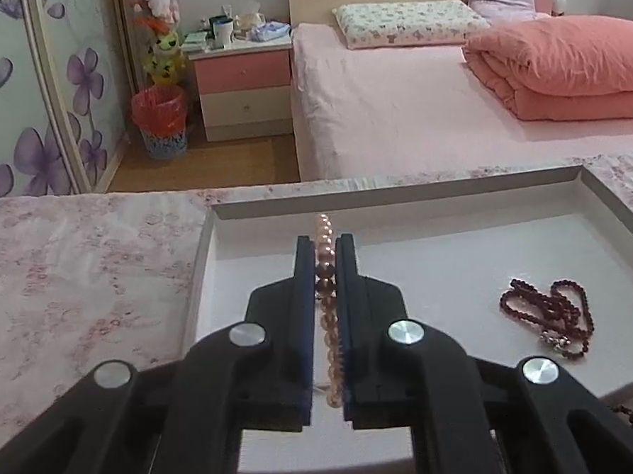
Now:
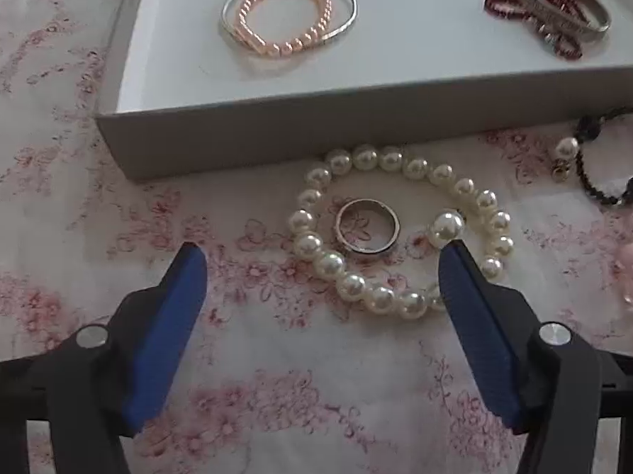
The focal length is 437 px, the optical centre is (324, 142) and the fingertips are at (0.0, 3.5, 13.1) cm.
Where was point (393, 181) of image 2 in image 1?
out of view
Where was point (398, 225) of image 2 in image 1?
out of view
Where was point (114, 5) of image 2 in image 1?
[172, 306]
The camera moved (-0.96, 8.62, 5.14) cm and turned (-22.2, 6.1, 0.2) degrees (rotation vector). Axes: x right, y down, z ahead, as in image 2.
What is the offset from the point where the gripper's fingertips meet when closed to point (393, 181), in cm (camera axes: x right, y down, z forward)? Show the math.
Match in image 1: out of view, so can't triangulate
Depth: about 15.4 cm
Right of the camera = (x - centre x) * depth / focal length = (393 - 324) * 15.4 / 437 = 2.4 cm
Down from the camera = (y - centre y) * depth / focal length = (181 - 142) * 15.4 / 437 = 1.4 cm
Offset = (right, down, depth) - fingertips = (2.4, 1.4, 15.4) - (0.0, 3.5, 13.1) = (2.4, -2.1, 2.3) cm
Between the fingers? no
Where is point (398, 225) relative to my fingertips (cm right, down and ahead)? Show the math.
Match in image 1: out of view, so can't triangulate
Depth: about 14.0 cm
Right of the camera = (x - centre x) * depth / focal length = (398 - 324) * 14.0 / 437 = 2.4 cm
Down from the camera = (y - centre y) * depth / focal length = (225 - 142) * 14.0 / 437 = 2.7 cm
Offset = (right, down, depth) - fingertips = (2.4, 2.7, 14.0) - (0.0, 3.5, 13.1) = (2.4, -0.8, 0.9) cm
Between the fingers? maybe
